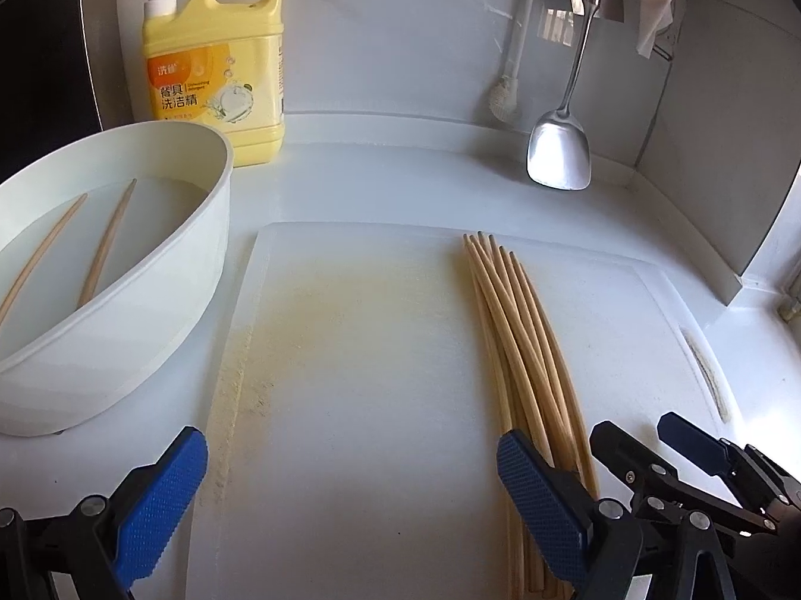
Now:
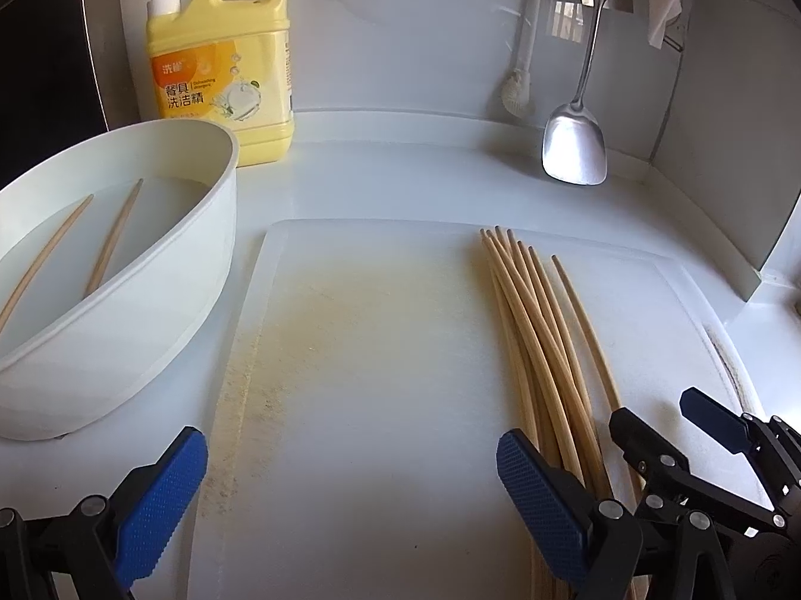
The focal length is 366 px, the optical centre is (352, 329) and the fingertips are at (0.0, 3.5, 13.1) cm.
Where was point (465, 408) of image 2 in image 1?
[444, 405]
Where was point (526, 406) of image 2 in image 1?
[503, 404]
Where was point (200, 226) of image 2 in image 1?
[198, 230]
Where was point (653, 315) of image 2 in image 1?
[630, 319]
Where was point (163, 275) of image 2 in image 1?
[162, 277]
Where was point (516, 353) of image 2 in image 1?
[494, 353]
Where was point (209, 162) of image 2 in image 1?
[203, 165]
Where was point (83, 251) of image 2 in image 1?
[79, 251]
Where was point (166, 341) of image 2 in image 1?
[162, 340]
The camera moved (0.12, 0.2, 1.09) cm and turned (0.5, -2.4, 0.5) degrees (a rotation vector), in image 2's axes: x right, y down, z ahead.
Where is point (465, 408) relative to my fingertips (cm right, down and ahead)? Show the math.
Same point in image 1: (444, 405)
Lens distortion: small
With the camera's turn undone = (444, 405) rotated by (-0.5, 2.4, -0.5) degrees = (461, 408)
Disparity in x = 461 - 465 = -4 px, too small to triangulate
Depth ≈ 15.7 cm
Right of the camera ≈ 5.1 cm
Down from the camera ≈ 3.6 cm
From the fingertips = (right, down, depth) - fingertips = (5.1, 3.6, 15.7) - (0.0, 3.5, 13.1) = (5.1, 0.1, 2.6) cm
Between the fingers? no
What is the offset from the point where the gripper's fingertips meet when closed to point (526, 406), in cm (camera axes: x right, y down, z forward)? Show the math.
Same point in image 1: (503, 404)
Lens distortion: too large to triangulate
Depth ≈ 15.0 cm
Right of the camera ≈ 7.9 cm
Down from the camera ≈ 3.5 cm
From the fingertips = (right, down, depth) - fingertips = (7.9, 3.5, 15.0) - (0.0, 3.5, 13.1) = (7.9, 0.0, 1.9) cm
Between the fingers? no
